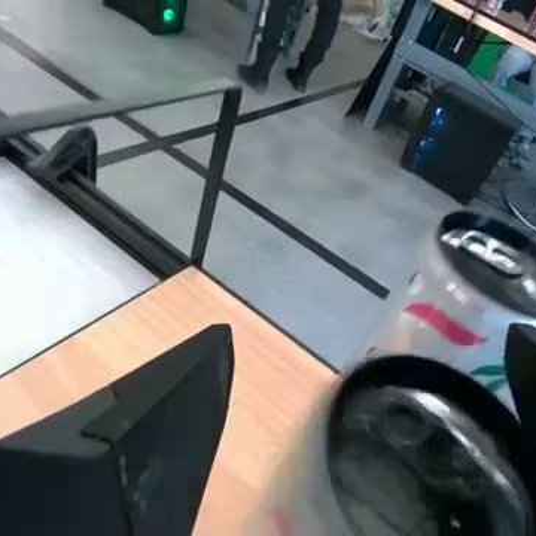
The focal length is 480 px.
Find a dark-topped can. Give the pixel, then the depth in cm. (428, 432), 11.6 centimetres
